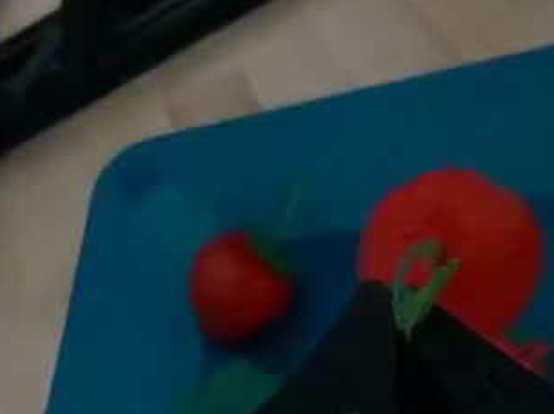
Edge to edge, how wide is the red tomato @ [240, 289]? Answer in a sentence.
I'd put it at 0.036 metres.

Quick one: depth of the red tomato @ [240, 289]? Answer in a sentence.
The camera is 0.209 metres from the red tomato @ [240, 289].

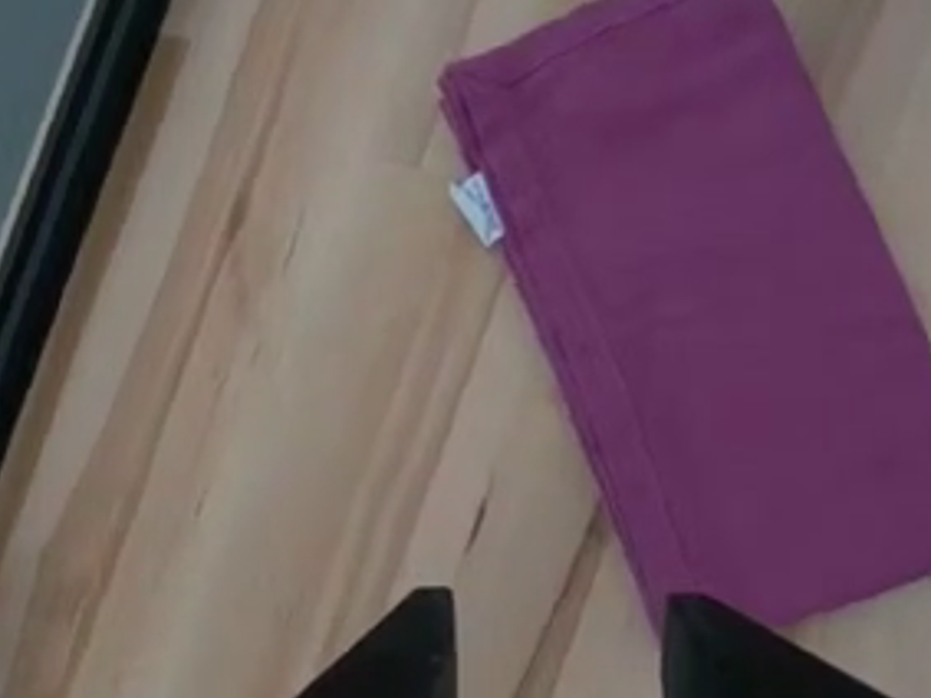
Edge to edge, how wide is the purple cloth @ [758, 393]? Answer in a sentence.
I'd put it at 0.118 metres.

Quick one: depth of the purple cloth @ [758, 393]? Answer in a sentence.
The camera is 0.360 metres from the purple cloth @ [758, 393].

